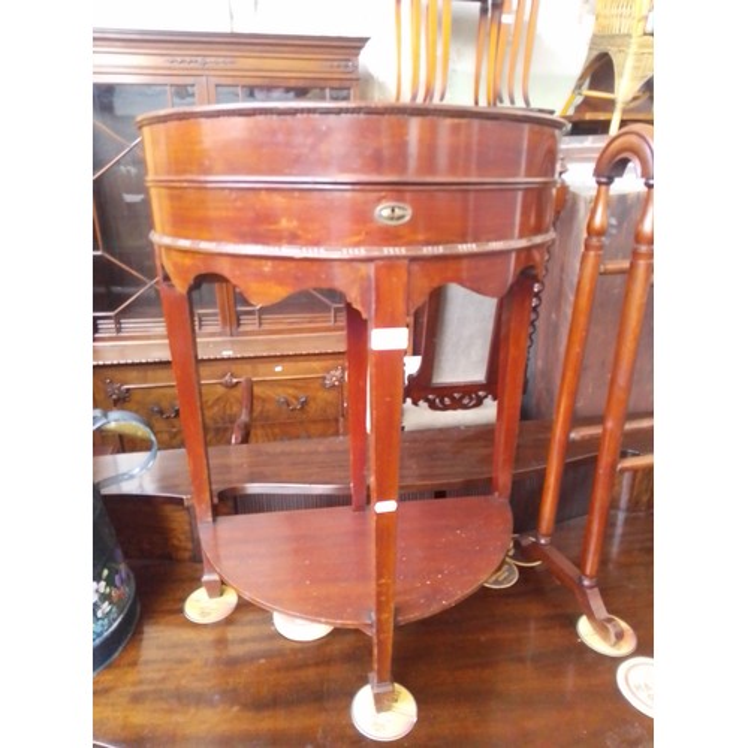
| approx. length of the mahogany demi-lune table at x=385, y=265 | 31.4in |
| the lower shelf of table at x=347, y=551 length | 18.6in |
